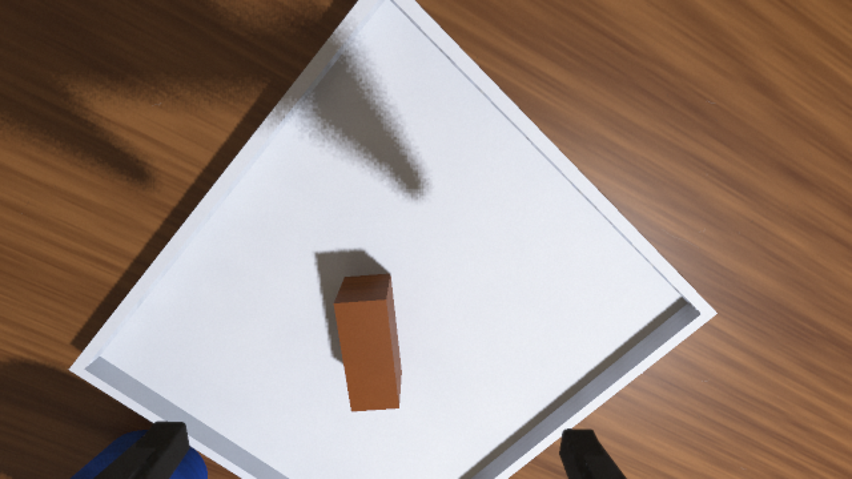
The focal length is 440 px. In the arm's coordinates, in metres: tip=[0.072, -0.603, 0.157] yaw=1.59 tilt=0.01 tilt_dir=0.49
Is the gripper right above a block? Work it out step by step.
Block: at (369, 342)
Going straight down, the gripper lands at: (396, 283)
Error right in the picture ≈ -0.009 m
Error up in the picture ≈ -0.016 m
Picture right, in the arm's axes = (cos(yaw), sin(yaw)) = (cos(1.59), sin(1.59)) = (-0.019, 1.000)
Picture up, in the arm's axes = (-sin(yaw), cos(yaw)) = (-1.000, -0.019)
Move = error right * picture right + error up * picture up = -0.009 * (-0.019, 1.000) + (-0.016) * (-1.000, -0.019) = (0.016, -0.009) m
Target = tip + move = (0.072, -0.603) + (0.016, -0.009) = (0.088, -0.612) m
Distance to move = sqrt(0.016^2 + (-0.009)^2) = 0.018 m
Lined up (within 0.02 m)? 0.018 < 0.02, so yes
